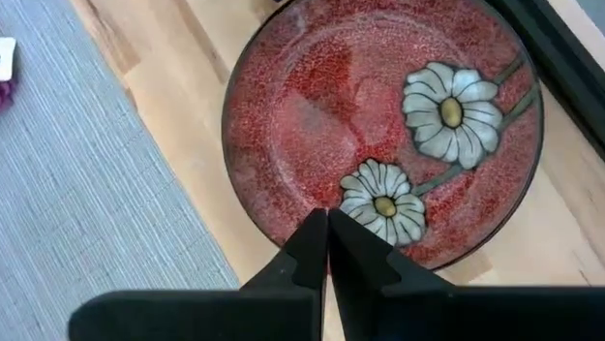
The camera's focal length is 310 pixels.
Where along the depth axis is point (x=380, y=93), counting from the camera (inches)? No need to be exact.
=> 9 in
Measure the straight-line distance from point (x=454, y=100) to point (x=179, y=176). [inches] No need to be exact.
=> 9 in
Guess how far point (x=451, y=175) is from the lens. [inches] No need to be exact.
=> 9 in
